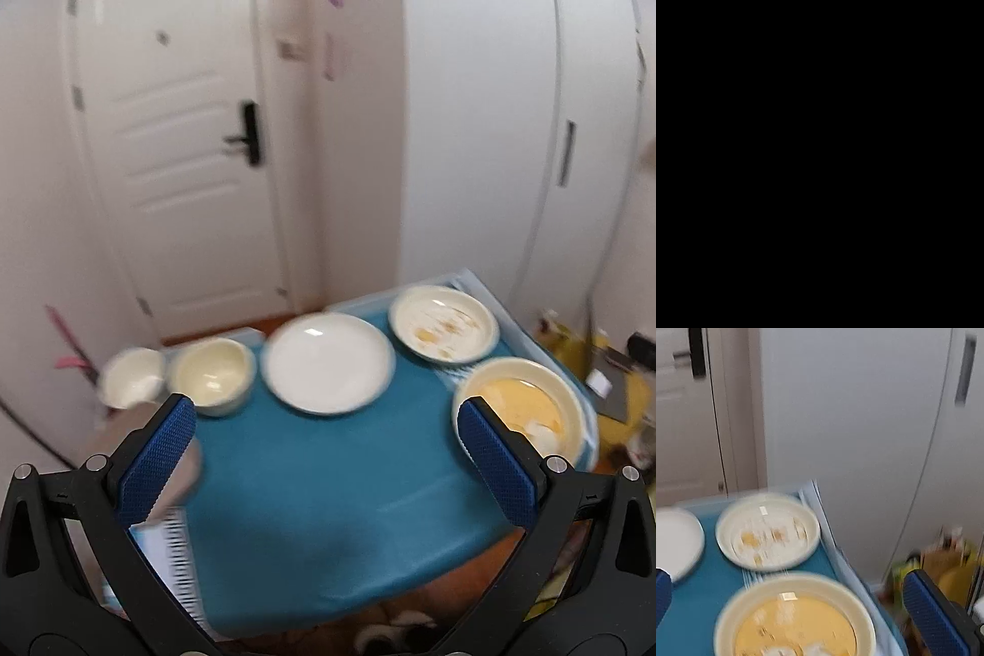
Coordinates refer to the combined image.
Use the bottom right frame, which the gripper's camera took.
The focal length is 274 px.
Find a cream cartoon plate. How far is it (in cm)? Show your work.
Location: (768, 533)
Endpoints: (716, 540), (818, 523)
Size in pixels = √((818 − 716)² + (540 − 523)²) = 103 px
True size ≈ 20.0 cm
Depth = focal length × true size ÷ size in pixels = 274 × 20.0 ÷ 103 = 53.2 cm
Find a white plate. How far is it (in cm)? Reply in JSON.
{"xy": [657, 547], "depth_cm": 50.6}
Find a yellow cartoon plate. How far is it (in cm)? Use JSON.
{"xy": [795, 642], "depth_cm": 35.9}
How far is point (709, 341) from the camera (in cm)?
114.7
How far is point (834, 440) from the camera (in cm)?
69.7
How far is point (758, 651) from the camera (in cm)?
34.7
